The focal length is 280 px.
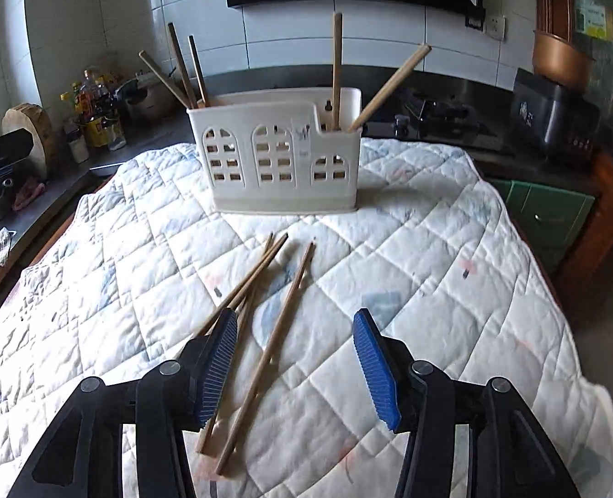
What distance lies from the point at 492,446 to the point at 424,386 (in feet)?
0.095

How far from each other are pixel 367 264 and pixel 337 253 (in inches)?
1.36

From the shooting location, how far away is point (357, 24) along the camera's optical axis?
0.754 m

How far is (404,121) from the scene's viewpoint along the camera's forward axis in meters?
0.626

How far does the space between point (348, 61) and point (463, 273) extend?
0.925m

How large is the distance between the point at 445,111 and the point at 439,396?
839 millimetres

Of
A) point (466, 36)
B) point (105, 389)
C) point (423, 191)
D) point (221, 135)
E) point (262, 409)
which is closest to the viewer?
point (105, 389)

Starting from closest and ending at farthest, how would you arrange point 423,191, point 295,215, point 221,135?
point 221,135, point 295,215, point 423,191

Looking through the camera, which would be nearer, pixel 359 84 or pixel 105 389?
pixel 105 389

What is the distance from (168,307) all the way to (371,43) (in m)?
1.040

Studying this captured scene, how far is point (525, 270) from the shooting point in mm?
262

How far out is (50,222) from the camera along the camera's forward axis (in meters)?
0.503

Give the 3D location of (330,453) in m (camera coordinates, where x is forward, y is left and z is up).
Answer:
(0.157, -0.018, -0.141)

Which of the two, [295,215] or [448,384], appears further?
[295,215]

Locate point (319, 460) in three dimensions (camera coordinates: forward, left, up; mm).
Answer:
(153, -11, -145)

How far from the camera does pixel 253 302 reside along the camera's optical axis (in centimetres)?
25.7

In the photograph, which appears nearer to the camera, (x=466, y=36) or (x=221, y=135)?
(x=221, y=135)

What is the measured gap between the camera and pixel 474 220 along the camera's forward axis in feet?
1.087

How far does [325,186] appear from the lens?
330 millimetres

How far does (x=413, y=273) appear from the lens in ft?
0.900

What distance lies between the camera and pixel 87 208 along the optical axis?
39.4 cm

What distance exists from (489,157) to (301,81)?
705mm

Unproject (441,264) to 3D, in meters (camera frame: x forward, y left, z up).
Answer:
(0.280, -0.147, -0.017)
